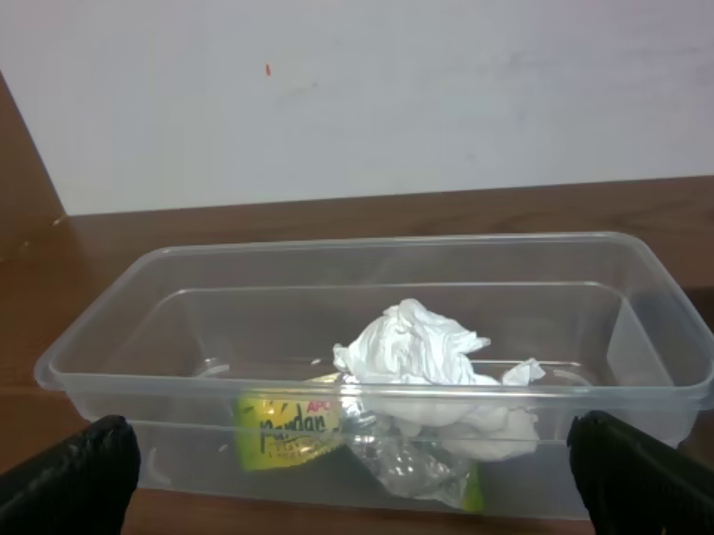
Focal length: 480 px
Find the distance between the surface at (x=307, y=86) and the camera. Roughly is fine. The surface at (x=307, y=86) is at a depth of 57 cm.
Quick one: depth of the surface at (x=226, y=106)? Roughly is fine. The distance from the camera to the surface at (x=226, y=106) is 59 cm.
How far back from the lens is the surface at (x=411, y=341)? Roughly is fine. From the viewpoint of this photo, the surface at (x=411, y=341) is 27 cm away.
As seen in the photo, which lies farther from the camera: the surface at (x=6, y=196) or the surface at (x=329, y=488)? For the surface at (x=6, y=196) versus the surface at (x=329, y=488), the deeper object is the surface at (x=6, y=196).
